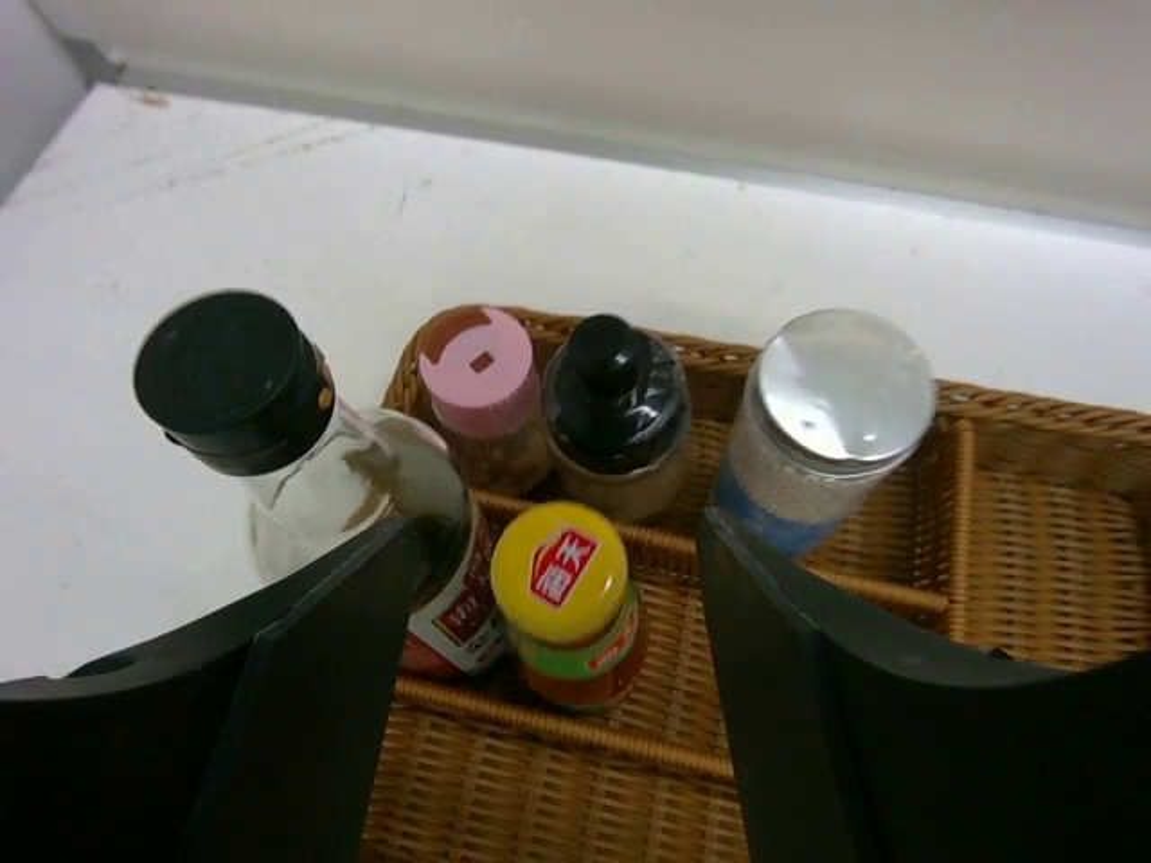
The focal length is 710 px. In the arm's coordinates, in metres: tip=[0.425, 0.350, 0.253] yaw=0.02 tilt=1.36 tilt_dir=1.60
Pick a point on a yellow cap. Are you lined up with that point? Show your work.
Yellow cap: pixel (562, 558)
Where the gripper would land if lowered vertically: (564, 560)
Gap right in the image ≈ -0.001 m
Gap up in the image ≈ 0.001 m
Image right, in the arm's axes = (cos(yaw), sin(yaw)) = (cos(0.02), sin(0.02)) = (1.000, 0.020)
Image up, in the arm's axes = (-sin(yaw), cos(yaw)) = (-0.020, 1.000)
Move = gap right × image right + gap up × image up = -0.001 × (1.000, 0.020) + 0.001 × (-0.020, 1.000) = (-0.001, 0.001) m
Goal = tip + move = (0.425, 0.350) + (-0.001, 0.001) = (0.424, 0.351) m
Distance to move = √((-0.001)² + 0.001²) = 0.001 m
Lined up (within 0.02 m)? 0.001 < 0.02, so yes
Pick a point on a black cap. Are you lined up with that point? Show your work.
Black cap: pixel (234, 385)
Where the gripper would land if lowered vertically: (564, 560)
Gap right in the image ≈ -0.055 m
Gap up in the image ≈ 0.016 m
Image right, in the arm's axes = (cos(yaw), sin(yaw)) = (cos(0.02), sin(0.02)) = (1.000, 0.020)
Image up, in the arm's axes = (-sin(yaw), cos(yaw)) = (-0.020, 1.000)
Move = gap right × image right + gap up × image up = -0.055 × (1.000, 0.020) + 0.016 × (-0.020, 1.000) = (-0.055, 0.015) m
Goal = tip + move = (0.425, 0.350) + (-0.055, 0.015) = (0.370, 0.365) m
Distance to move = √((-0.055)² + 0.015²) = 0.057 m
Lined up (within 0.02 m)? 0.057 ≥ 0.02, so no
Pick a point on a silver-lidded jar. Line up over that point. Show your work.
Silver-lidded jar: pixel (837, 409)
Where the gripper would land if lowered vertically: (564, 560)
Gap right in the image ≈ 0.084 m
Gap up in the image ≈ 0.060 m
Image right, in the arm's axes = (cos(yaw), sin(yaw)) = (cos(0.02), sin(0.02)) = (1.000, 0.020)
Image up, in the arm's axes = (-sin(yaw), cos(yaw)) = (-0.020, 1.000)
Move = gap right × image right + gap up × image up = 0.084 × (1.000, 0.020) + 0.060 × (-0.020, 1.000) = (0.083, 0.062) m
Goal = tip + move = (0.425, 0.350) + (0.083, 0.062) = (0.508, 0.412) m
Distance to move = √(0.083² + 0.062²) = 0.104 m
Lined up before moving (within 0.02 m)? 0.104 ≥ 0.02, so no
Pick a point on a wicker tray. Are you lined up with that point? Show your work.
Wicker tray: pixel (1004, 540)
Where the gripper would land if lowered vertically: (564, 560)
Gap right in the image ≈ 0.204 m
Gap up in the image ≈ 0.065 m
Image right, in the arm's axes = (cos(yaw), sin(yaw)) = (cos(0.02), sin(0.02)) = (1.000, 0.020)
Image up, in the arm's axes = (-sin(yaw), cos(yaw)) = (-0.020, 1.000)
Move = gap right × image right + gap up × image up = 0.204 × (1.000, 0.020) + 0.065 × (-0.020, 1.000) = (0.203, 0.069) m
Goal = tip + move = (0.425, 0.350) + (0.203, 0.069) = (0.628, 0.419) m
Distance to move = √(0.203² + 0.069²) = 0.214 m
Lined up (within 0.02 m)? 0.214 ≥ 0.02, so no
